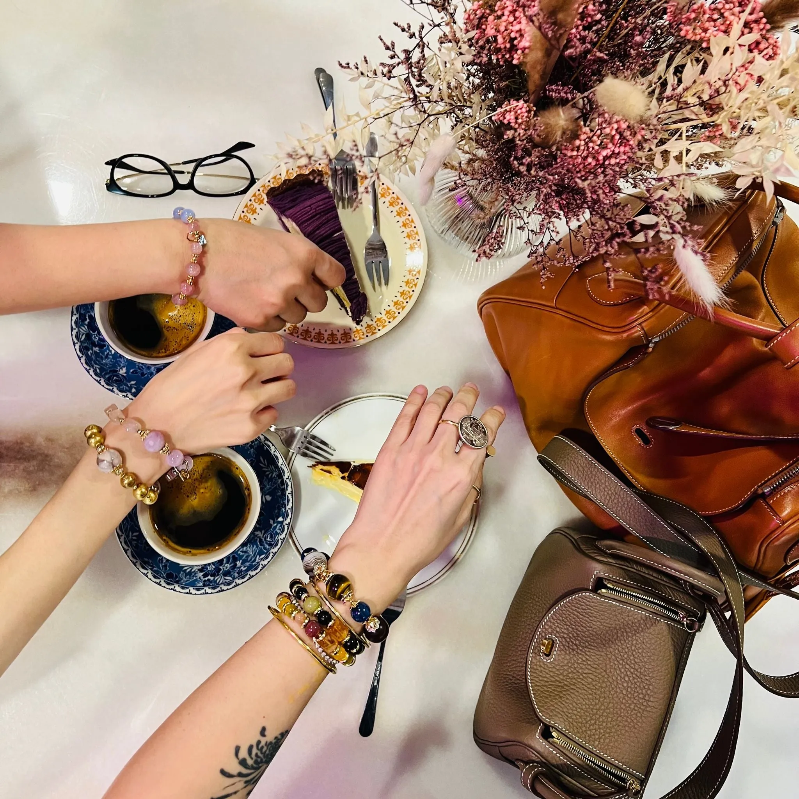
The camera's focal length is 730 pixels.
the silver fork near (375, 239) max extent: 13.7 centimetres.
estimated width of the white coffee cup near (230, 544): 9.9 centimetres.
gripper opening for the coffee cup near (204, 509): 10.8 centimetres.
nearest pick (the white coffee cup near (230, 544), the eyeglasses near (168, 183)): The white coffee cup.
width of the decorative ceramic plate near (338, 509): 18.4 centimetres.
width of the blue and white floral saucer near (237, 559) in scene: 14.2 centimetres.
